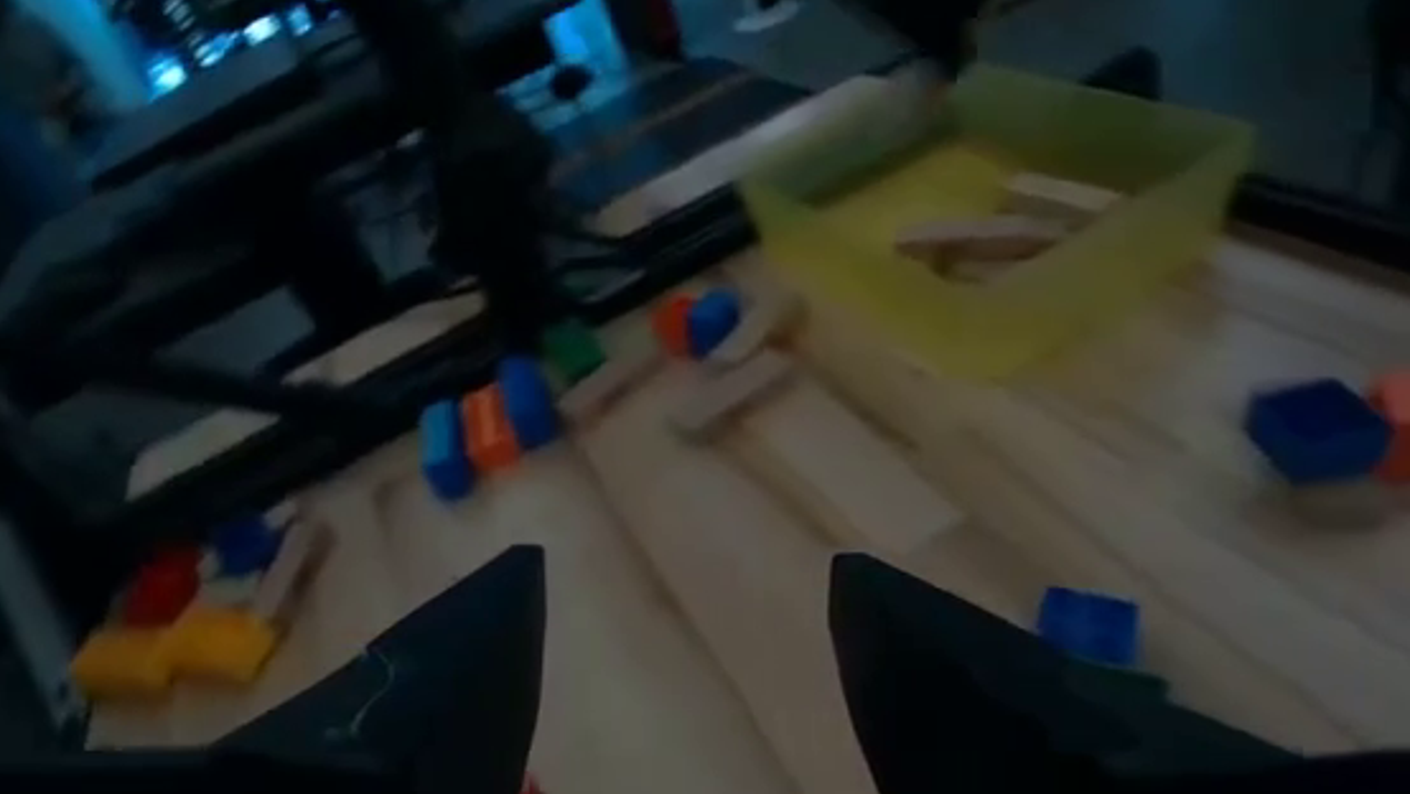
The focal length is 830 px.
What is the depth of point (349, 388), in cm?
64.1
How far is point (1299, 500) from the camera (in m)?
0.335
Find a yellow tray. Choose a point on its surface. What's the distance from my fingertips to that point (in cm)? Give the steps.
Where the fingertips would meet: at (698, 579), depth ≈ 10.9 cm
Yellow tray: at (869, 176), depth ≈ 63.8 cm
Forward = object depth - fingertip depth = 63.8 - 10.9 = 52.9 cm
Right of the fingertips ≈ 18.3 cm
Down from the fingertips ≈ -22.0 cm
Distance = sqrt(forward^2 + right^2 + down^2) = sqrt(52.9^2 + 18.3^2 + (-22.0)^2) = 60.1 cm
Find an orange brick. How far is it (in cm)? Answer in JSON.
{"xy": [489, 433], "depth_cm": 52.8}
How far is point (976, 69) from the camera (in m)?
0.578
